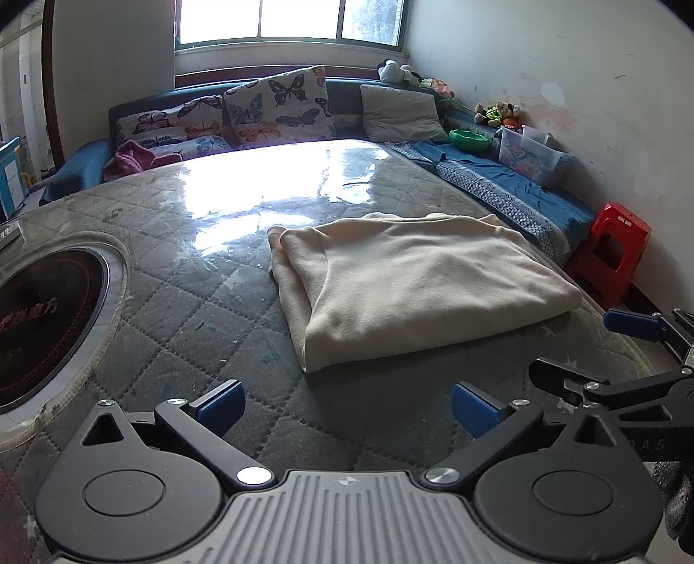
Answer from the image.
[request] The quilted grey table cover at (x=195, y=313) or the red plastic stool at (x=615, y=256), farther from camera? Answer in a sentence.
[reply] The red plastic stool is the more distant one.
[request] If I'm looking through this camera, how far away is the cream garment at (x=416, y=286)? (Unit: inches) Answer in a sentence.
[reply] The camera is 9.6 in from the cream garment at (x=416, y=286).
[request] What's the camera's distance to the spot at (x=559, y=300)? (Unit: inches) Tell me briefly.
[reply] 10.0 in.
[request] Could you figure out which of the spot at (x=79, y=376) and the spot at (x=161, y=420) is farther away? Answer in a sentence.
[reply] The spot at (x=79, y=376) is the farther one.
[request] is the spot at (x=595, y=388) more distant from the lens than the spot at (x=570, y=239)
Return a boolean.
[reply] False
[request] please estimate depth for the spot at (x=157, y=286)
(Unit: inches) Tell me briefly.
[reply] 9.9 in, roughly.
